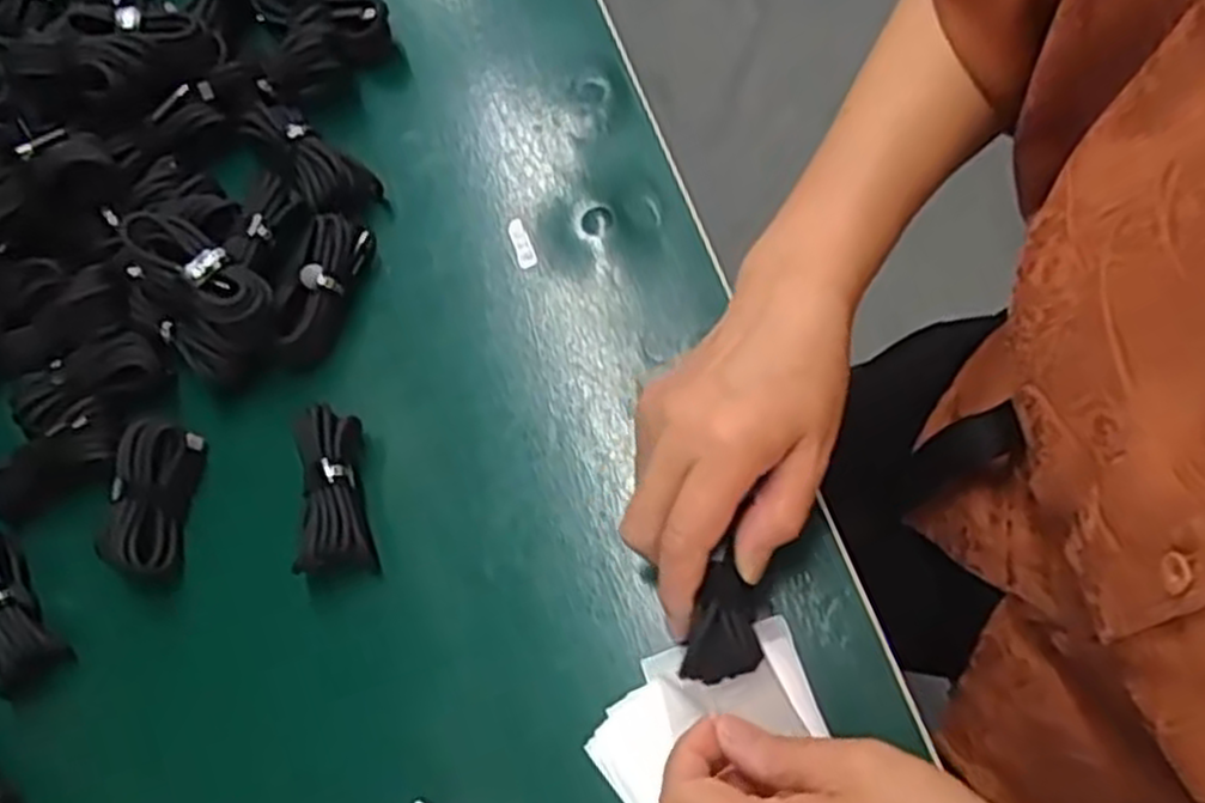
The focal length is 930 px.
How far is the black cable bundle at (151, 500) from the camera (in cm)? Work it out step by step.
Opposite edges: (170, 420), (133, 580)
True size ≈ 7.9 cm
Apparent size = √((170 − 133)² + (580 − 420)²) = 164 px
Depth = focal length × true size / apparent size = 930 × 7.9 / 164 = 44.8 cm
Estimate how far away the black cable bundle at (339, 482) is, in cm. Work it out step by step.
Opposite edges: (324, 404), (324, 580)
True size ≈ 8.2 cm
Apparent size = 580 − 404 = 176 px
Depth = focal length × true size / apparent size = 930 × 8.2 / 176 = 43.3 cm
